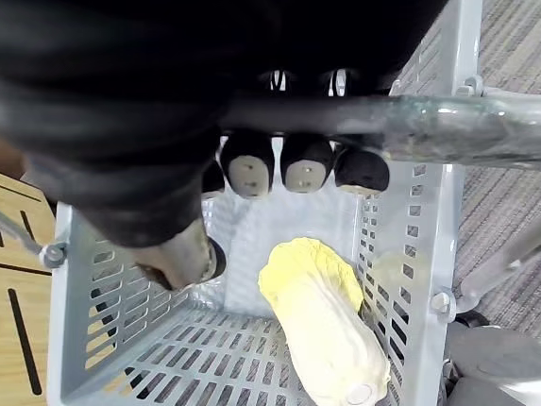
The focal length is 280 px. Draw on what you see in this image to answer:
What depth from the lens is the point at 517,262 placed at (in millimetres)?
162

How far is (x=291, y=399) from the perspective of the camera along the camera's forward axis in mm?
237

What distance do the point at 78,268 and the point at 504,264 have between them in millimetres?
281

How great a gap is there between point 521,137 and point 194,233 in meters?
0.09

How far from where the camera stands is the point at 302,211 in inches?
14.17

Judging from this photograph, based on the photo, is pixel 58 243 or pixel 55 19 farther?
pixel 58 243

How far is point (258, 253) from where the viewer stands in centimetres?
36.5

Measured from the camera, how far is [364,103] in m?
0.08

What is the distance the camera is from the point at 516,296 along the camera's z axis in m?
0.58

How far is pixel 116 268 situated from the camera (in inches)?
9.65

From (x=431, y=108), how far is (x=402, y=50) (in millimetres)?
16

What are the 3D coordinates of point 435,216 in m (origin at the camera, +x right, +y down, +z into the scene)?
(0.091, 0.007, 0.163)

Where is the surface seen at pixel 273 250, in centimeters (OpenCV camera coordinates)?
(0.3, 5.9, 35.6)

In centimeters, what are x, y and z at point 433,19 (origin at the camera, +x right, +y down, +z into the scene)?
(3.4, -3.9, 6.2)

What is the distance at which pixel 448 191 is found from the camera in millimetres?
157

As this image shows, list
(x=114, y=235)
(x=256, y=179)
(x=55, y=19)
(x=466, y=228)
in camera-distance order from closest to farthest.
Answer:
(x=55, y=19) → (x=114, y=235) → (x=256, y=179) → (x=466, y=228)

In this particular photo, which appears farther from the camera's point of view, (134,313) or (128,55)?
(134,313)

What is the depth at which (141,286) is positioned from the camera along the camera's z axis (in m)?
0.27

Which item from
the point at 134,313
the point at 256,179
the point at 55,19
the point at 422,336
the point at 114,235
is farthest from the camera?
the point at 134,313

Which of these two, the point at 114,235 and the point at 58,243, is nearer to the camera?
the point at 114,235

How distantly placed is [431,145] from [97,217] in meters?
0.09

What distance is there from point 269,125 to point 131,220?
46 mm

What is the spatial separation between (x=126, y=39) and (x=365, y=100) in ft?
0.20
